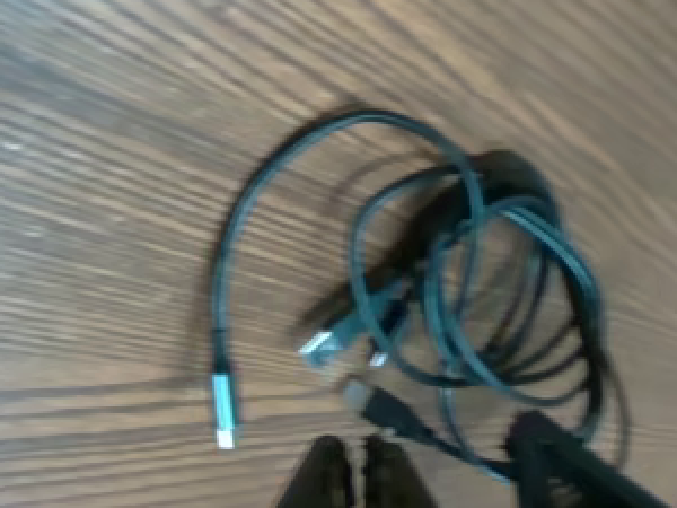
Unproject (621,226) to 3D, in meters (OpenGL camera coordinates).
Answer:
(0.170, 0.016, -0.434)

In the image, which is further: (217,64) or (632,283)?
(632,283)

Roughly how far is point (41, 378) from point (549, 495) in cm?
21.5

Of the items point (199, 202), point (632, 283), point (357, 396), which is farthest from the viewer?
point (632, 283)

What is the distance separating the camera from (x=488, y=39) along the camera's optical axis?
11.38 inches

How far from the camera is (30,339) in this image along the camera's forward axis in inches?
9.55

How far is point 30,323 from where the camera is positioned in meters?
0.239

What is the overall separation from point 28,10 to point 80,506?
7.64 inches

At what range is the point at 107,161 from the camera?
225mm

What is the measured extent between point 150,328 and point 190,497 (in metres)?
0.103

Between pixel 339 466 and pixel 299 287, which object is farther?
pixel 299 287

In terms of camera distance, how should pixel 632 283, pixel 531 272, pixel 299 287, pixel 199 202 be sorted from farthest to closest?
pixel 632 283, pixel 531 272, pixel 299 287, pixel 199 202

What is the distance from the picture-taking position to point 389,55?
10.41 inches

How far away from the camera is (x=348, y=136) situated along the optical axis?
273 mm

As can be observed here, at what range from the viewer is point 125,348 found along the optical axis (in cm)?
26.7

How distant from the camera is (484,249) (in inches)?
14.19

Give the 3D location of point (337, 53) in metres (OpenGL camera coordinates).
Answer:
(0.000, 0.070, -0.251)

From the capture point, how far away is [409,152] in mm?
296

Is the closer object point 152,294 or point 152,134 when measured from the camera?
point 152,134

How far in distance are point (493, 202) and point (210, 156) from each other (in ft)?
0.453

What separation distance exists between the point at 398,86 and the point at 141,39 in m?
0.103

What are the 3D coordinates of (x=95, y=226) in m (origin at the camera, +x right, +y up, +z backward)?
(-0.076, 0.009, -0.234)

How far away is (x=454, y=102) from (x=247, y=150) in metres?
0.095
